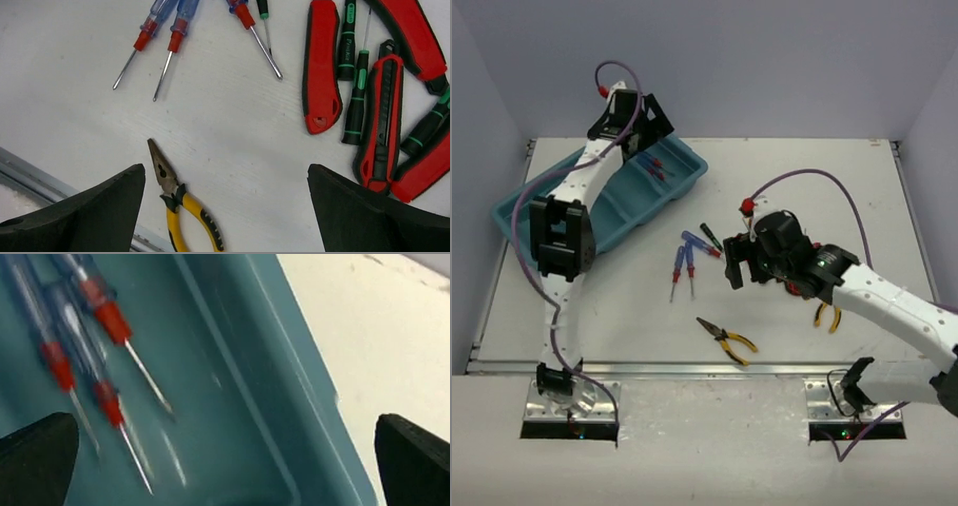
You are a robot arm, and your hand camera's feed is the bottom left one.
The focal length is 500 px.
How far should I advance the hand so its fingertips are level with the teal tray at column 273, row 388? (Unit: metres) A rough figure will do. 0.07 metres
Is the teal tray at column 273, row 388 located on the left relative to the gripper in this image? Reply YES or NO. NO
